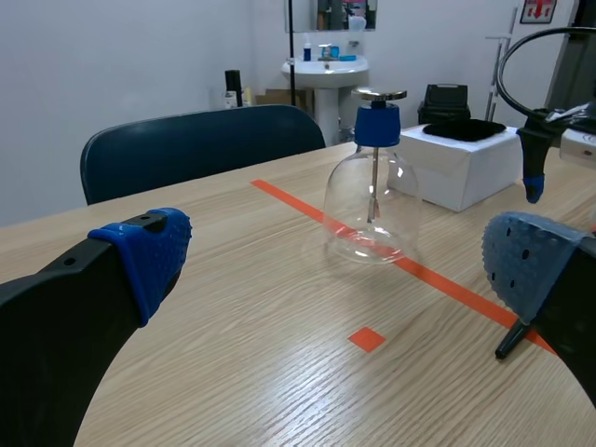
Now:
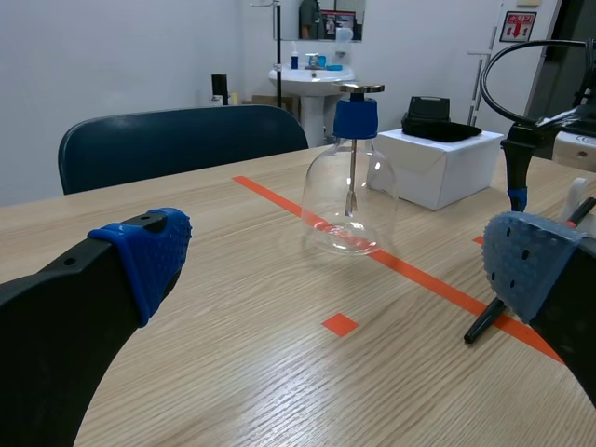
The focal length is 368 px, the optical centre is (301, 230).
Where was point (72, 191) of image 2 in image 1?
[94, 201]
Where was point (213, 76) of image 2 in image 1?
[226, 73]
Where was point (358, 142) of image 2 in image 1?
[380, 149]
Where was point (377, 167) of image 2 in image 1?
[400, 173]
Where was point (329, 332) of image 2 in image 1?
[356, 348]
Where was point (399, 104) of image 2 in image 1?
[414, 93]
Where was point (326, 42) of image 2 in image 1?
[339, 32]
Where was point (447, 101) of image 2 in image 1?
[465, 87]
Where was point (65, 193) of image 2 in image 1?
[88, 203]
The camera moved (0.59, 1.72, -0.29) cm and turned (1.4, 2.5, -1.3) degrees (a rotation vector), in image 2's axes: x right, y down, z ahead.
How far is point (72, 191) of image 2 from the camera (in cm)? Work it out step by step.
In image 1: (94, 201)
Lens distortion: small
Corrected for the turn = (94, 201) rotated by (-1.4, -2.5, 1.3) degrees = (73, 204)
Disparity in y = 204 - 191 = 13 px
Pixels from centre = 204 - 230 = -26 px
Depth = (focal length × move down - pixels from centre × move ahead) / disparity = (368 × 1.72 - (-26) × (-0.29)) / 13 = (632.96 - 7.54) / 13 = 625.42 / 13 = 48.1 cm
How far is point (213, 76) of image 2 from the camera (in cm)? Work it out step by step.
In image 1: (226, 73)
Lens distortion: small
Corrected for the turn = (226, 73) rotated by (-1.4, -2.5, 1.3) degrees = (213, 80)
Disparity in y = 80 - 76 = 4 px, too small to triangulate
Estimated depth ≈ 179.2 cm
